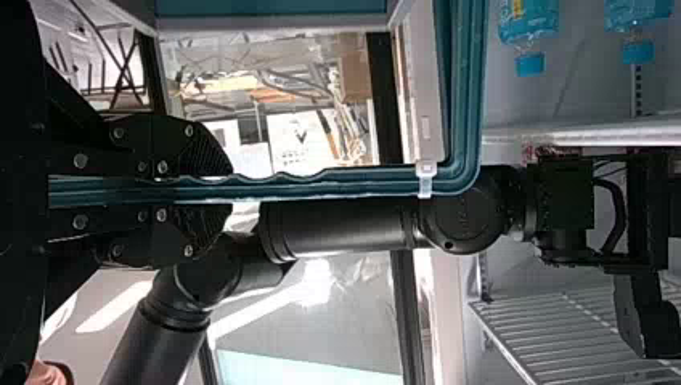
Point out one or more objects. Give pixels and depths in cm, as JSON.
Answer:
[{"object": "handle", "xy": [320, 185], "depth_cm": 15.0}]

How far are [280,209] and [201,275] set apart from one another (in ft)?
0.29

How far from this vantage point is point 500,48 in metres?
0.57

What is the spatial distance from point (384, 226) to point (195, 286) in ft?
0.57

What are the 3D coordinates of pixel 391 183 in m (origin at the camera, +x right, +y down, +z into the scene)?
(0.022, -0.003, 0.151)

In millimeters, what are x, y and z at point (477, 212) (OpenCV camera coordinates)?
(113, 18, 287)

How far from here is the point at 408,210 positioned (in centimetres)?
30.2

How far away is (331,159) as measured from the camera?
1352 mm

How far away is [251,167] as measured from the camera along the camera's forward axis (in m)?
1.39

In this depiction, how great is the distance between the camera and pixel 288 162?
1383 millimetres

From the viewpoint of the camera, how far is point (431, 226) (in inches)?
11.49

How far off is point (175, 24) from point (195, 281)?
245 mm

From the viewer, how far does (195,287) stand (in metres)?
0.30

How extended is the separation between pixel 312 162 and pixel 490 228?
3.701 ft

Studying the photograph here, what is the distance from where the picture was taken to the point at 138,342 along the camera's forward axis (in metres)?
0.31
